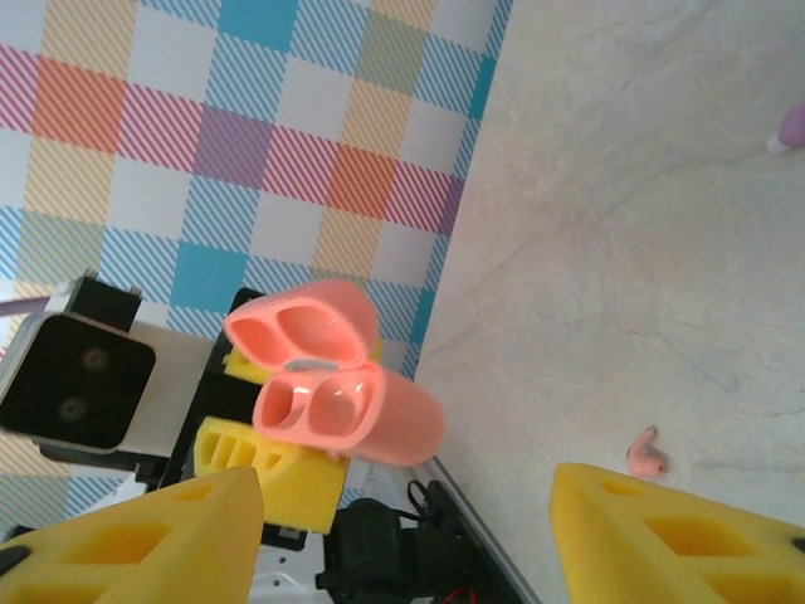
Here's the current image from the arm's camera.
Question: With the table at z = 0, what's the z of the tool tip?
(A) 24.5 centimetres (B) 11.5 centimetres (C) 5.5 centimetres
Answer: A

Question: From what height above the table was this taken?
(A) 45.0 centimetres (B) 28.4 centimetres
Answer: B

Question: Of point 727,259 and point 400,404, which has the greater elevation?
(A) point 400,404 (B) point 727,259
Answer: A

